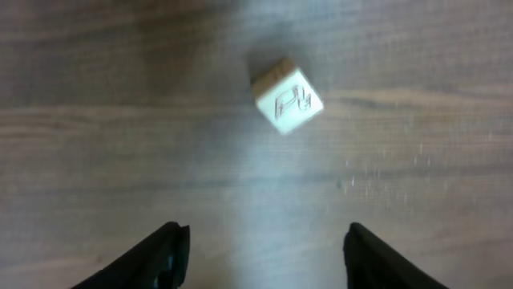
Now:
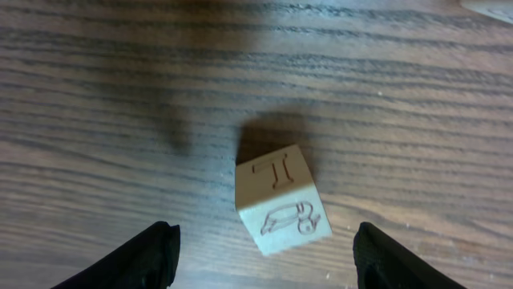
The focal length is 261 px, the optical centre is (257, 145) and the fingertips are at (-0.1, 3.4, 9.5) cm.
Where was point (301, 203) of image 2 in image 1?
[295, 87]
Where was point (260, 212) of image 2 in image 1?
[270, 101]
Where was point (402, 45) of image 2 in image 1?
out of view
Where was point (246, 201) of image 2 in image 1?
[259, 96]
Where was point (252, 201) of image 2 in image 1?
[263, 94]
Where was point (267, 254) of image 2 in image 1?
[284, 133]
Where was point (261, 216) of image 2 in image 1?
[272, 105]
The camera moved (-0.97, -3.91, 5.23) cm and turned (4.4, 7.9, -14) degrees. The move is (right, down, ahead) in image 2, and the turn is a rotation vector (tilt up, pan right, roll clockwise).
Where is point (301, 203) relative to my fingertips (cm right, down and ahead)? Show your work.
Same point in image 1: (295, 87)
Lens distortion: small
Without the rotation = (295, 87) rotated by (-4.4, -7.9, 14) degrees = (269, 114)
Shift in y = 114 - 203 = -89 px
Pixels from centre = 114 - 145 = -31 px
Depth = (focal length × move down - pixels from centre × move ahead) / shift = (261 × (-3.91) - (-31) × 5.23) / (-89) = (-1020.51 - (-162.13)) / (-89) = -858.38 / (-89) = 9.6 cm
Right of the camera = (x - centre x) × depth / focal length = (301 - 257) × 9.6 / 261 = 1.6 cm
Down from the camera = (y - centre y) × depth / focal length = (203 - 145) × 9.6 / 261 = 2.1 cm
Offset = (right, down, depth) - fingertips = (1.6, 2.1, 9.6) - (-0.1, 3.4, 9.5) = (1.7, -1.3, 0.1) cm
Between the fingers? maybe
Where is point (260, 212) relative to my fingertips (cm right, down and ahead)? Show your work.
Same point in image 1: (270, 101)
Lens distortion: small
Without the rotation = (270, 101) rotated by (-4.4, -7.9, 14) degrees = (242, 121)
Shift in y = 121 - 212 = -91 px
Pixels from centre = 121 - 145 = -24 px
Depth = (focal length × move down - pixels from centre × move ahead) / shift = (261 × (-3.91) - (-24) × 5.23) / (-91) = (-1020.51 - (-125.52)) / (-91) = -894.99 / (-91) = 9.8 cm
Right of the camera = (x - centre x) × depth / focal length = (260 - 257) × 9.8 / 261 = 0.1 cm
Down from the camera = (y - centre y) × depth / focal length = (212 - 145) × 9.8 / 261 = 2.5 cm
Offset = (right, down, depth) - fingertips = (0.1, 2.5, 9.8) - (-0.1, 3.4, 9.5) = (0.2, -0.9, 0.3) cm
Between the fingers? maybe
